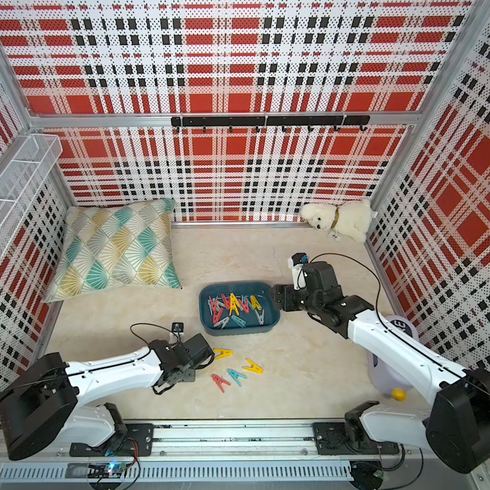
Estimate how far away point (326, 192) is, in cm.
118.8
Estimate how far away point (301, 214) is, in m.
1.22
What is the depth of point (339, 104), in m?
0.90
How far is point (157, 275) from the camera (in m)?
0.93
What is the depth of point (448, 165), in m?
0.84
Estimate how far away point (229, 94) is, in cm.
87.6
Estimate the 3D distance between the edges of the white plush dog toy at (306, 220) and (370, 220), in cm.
23.4
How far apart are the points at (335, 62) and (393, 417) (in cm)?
86.5
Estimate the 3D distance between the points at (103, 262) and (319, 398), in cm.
74.0
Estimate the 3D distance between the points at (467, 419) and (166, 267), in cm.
75.3
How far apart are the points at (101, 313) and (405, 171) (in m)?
1.14
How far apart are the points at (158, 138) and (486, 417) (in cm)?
101.0
